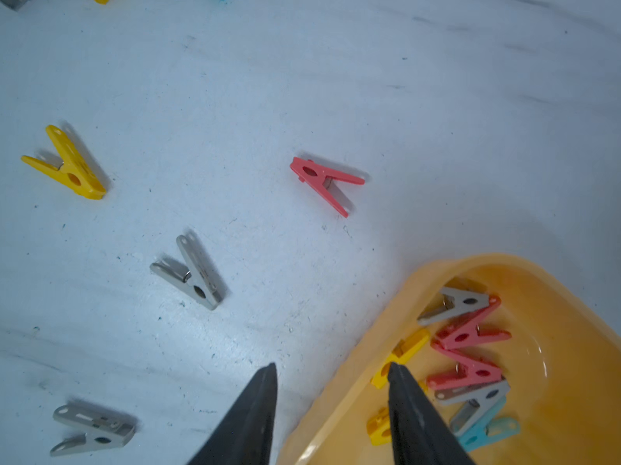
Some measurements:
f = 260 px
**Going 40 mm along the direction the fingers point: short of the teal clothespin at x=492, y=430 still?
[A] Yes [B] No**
A

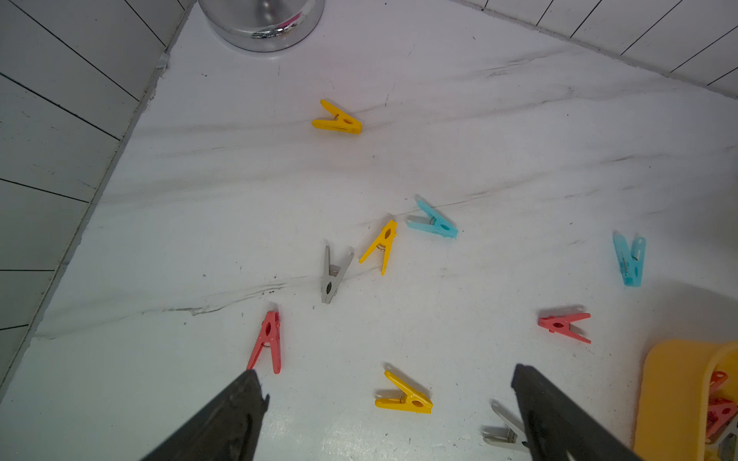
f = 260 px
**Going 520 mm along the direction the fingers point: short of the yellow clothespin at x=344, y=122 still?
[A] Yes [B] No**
B

